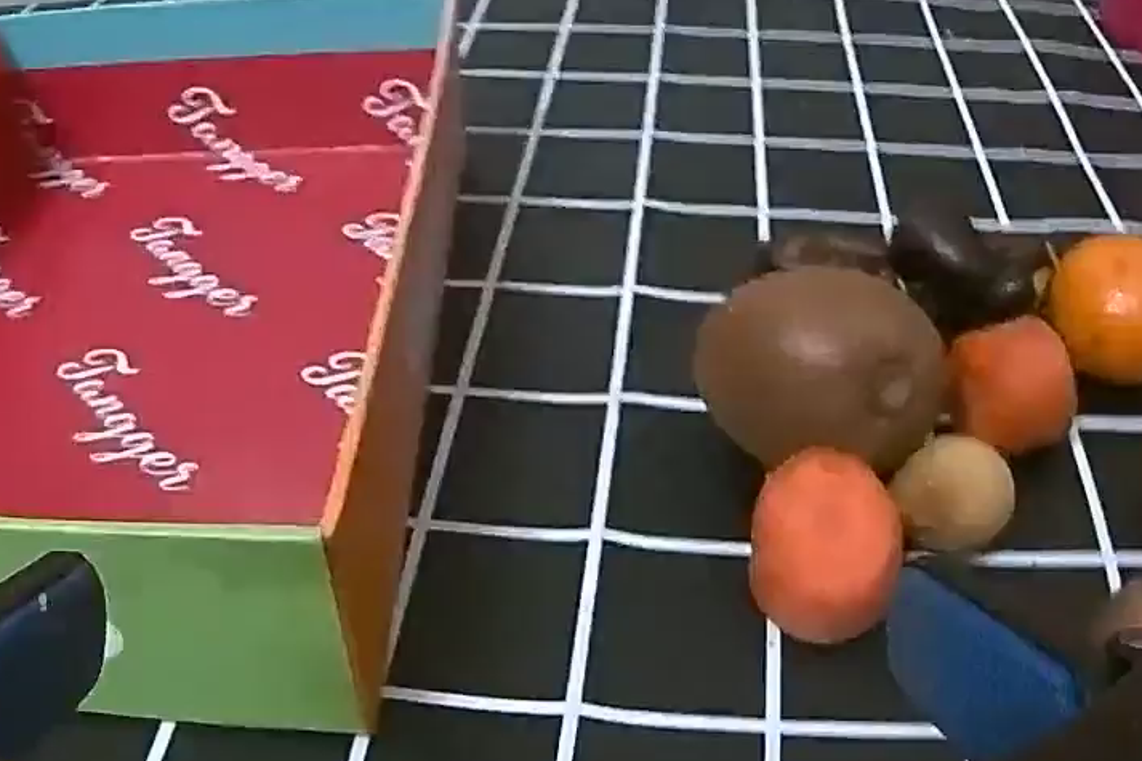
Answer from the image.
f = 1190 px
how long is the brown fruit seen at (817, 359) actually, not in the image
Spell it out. Fifty-four millimetres.
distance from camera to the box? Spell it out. Three hundred thirty-seven millimetres.
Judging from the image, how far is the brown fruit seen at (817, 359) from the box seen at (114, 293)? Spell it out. Two hundred five millimetres.
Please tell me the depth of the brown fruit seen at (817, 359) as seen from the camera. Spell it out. Two hundred thirty-three millimetres.
